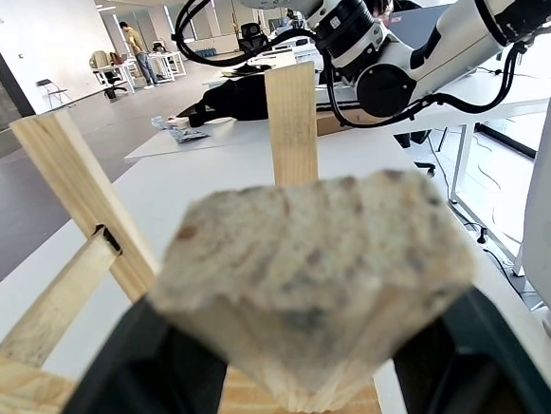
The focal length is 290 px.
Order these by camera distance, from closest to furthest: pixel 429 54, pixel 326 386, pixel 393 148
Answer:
1. pixel 326 386
2. pixel 429 54
3. pixel 393 148

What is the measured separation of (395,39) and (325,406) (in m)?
0.396

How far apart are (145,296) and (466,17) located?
0.380 m

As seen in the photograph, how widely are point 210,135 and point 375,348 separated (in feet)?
2.960

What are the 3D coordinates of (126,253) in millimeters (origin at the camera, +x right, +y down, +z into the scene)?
(-88, 27, 175)

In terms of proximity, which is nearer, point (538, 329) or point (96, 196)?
point (96, 196)

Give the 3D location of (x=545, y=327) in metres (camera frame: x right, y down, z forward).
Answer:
(0.229, 0.102, 0.225)

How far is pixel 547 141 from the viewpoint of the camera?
0.680 ft

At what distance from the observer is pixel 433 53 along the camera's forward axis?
0.320m

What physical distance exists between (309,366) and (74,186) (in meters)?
0.155

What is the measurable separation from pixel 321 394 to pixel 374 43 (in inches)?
14.92

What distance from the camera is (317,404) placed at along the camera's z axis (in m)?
0.091

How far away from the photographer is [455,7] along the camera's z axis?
0.975 ft

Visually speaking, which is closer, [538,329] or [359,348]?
[359,348]

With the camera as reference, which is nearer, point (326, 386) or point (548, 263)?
point (326, 386)

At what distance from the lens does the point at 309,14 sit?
34.5cm

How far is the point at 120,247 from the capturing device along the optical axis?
172 millimetres

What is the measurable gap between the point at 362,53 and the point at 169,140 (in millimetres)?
708

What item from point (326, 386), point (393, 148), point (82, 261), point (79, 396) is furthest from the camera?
point (393, 148)

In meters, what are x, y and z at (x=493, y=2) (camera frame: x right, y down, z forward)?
(0.208, -0.196, 0.264)

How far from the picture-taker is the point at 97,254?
6.15 inches

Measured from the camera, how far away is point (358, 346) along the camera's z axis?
59 mm

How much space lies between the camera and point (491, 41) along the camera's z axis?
28.3 centimetres
